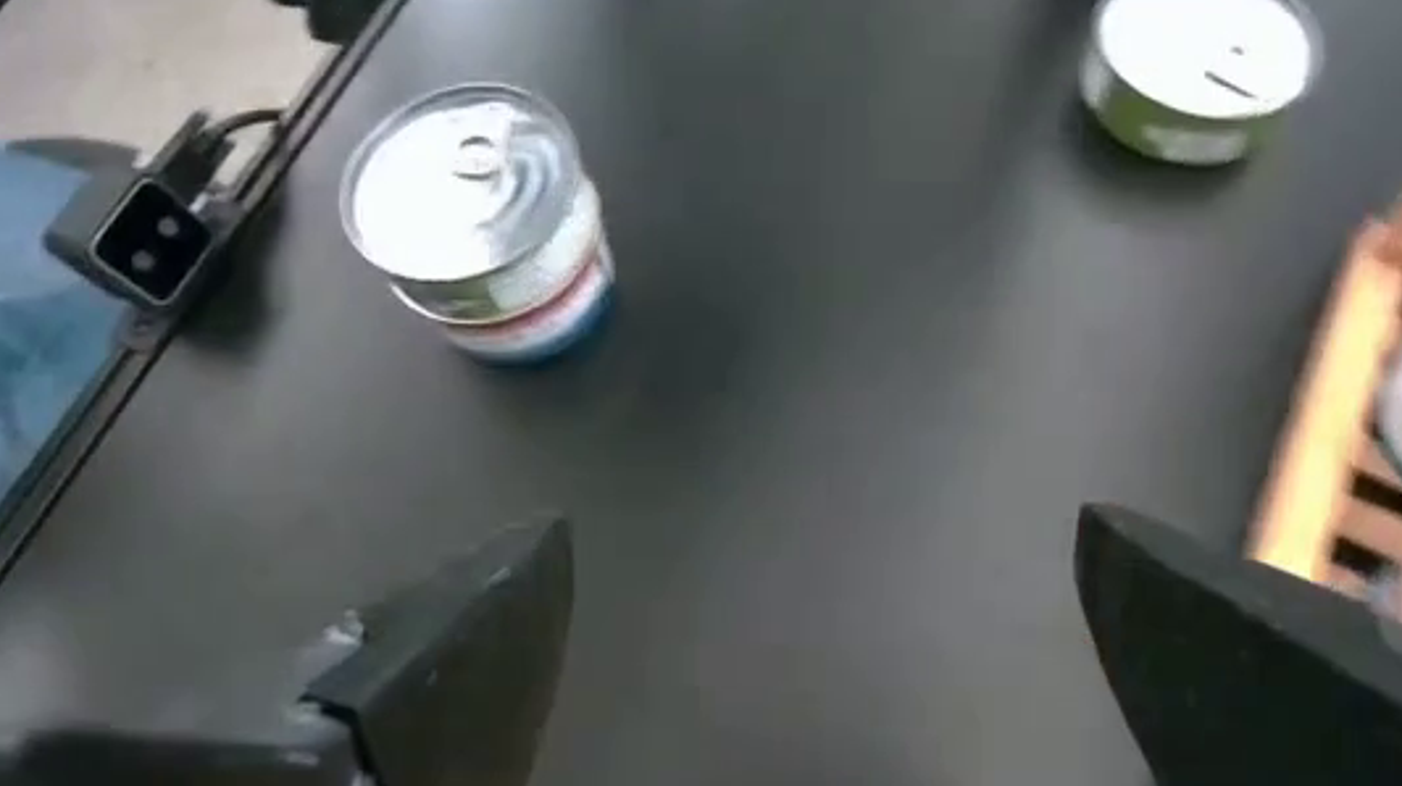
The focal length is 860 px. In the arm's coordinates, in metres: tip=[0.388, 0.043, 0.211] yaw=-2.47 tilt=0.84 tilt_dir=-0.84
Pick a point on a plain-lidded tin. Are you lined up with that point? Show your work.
Plain-lidded tin: at (1200, 64)
Spot straight below the gripper: (813, 734)
Gap right in the image ~ 0.172 m
Gap up in the image ~ 0.254 m
Image right, in the arm's axes = (cos(yaw), sin(yaw)) = (cos(-2.47), sin(-2.47)) = (-0.783, -0.622)
Image up, in the arm's axes = (-sin(yaw), cos(yaw)) = (0.622, -0.783)
Move = gap right * image right + gap up * image up = 0.172 * (-0.783, -0.622) + 0.254 * (0.622, -0.783) = (0.023, -0.306) m
Target = tip + move = (0.388, 0.043) + (0.023, -0.306) = (0.411, -0.263) m
Distance to move = sqrt(0.023**2 + (-0.306)**2) = 0.307 m
Lined up (within 0.02 m)? 0.307 >= 0.02, so no
